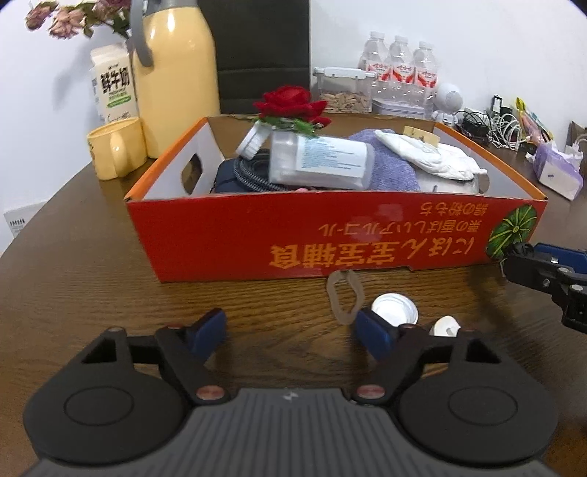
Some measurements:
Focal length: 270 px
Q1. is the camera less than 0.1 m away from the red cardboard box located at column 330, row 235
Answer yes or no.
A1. No.

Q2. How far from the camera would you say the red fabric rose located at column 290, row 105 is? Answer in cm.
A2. 18.3 cm from the camera.

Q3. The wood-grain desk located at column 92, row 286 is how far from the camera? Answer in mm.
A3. Its depth is about 182 mm.

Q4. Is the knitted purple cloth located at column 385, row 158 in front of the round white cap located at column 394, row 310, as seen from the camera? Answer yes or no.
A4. No.

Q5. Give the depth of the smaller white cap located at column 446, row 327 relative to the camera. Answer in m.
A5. Looks like 0.142 m.

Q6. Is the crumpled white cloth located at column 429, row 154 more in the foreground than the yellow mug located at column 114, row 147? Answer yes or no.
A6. Yes.

